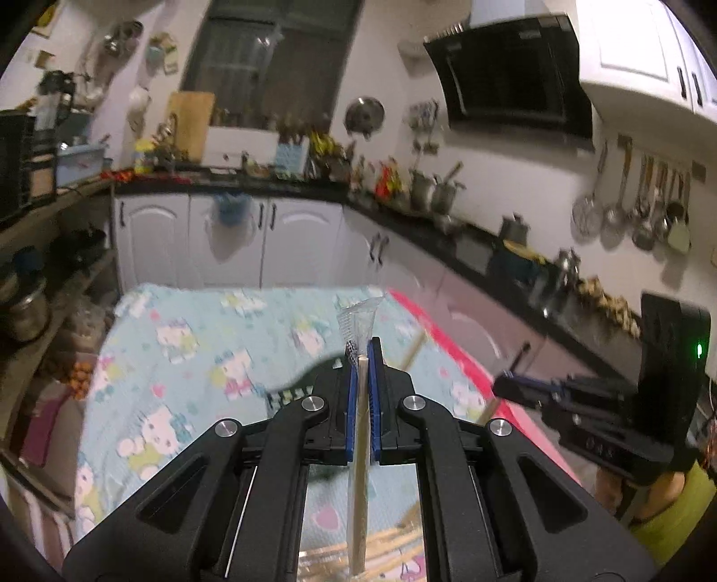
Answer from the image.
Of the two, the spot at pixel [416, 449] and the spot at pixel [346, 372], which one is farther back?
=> The spot at pixel [346, 372]
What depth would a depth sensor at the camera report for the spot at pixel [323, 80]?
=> About 162 centimeters
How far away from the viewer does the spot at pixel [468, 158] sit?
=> About 137 centimeters
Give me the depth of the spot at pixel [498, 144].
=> About 118 centimeters
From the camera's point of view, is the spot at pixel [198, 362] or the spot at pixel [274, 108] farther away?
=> The spot at pixel [274, 108]
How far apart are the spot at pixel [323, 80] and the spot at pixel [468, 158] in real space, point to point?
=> About 122 centimeters
